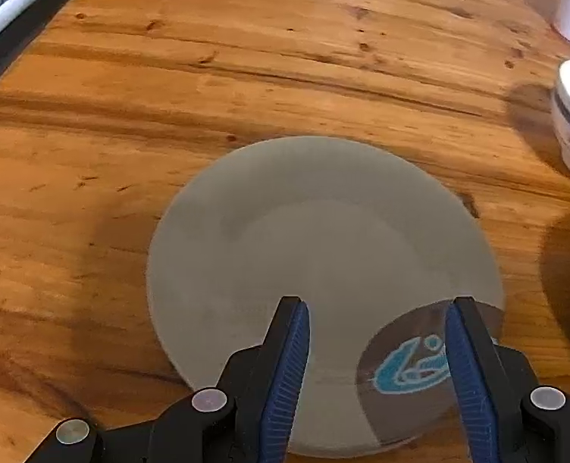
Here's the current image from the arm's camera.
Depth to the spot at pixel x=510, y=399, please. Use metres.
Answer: The z-distance from the camera to the spot at pixel x=510, y=399 is 0.074 m.
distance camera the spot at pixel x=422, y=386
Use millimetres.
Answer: From the viewpoint of this photo, the spot at pixel x=422, y=386 is 163 mm away.
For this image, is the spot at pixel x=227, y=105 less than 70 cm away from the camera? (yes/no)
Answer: Yes
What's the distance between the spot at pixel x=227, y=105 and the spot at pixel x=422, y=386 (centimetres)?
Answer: The estimated distance from the spot at pixel x=422, y=386 to the spot at pixel x=227, y=105 is 20.8 cm.
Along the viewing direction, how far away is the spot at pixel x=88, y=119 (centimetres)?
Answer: The spot at pixel x=88, y=119 lies at roughly 27.3 cm from the camera.
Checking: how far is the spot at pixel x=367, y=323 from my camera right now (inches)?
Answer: Relative to the camera, the spot at pixel x=367, y=323 sits at a depth of 7.4 in.
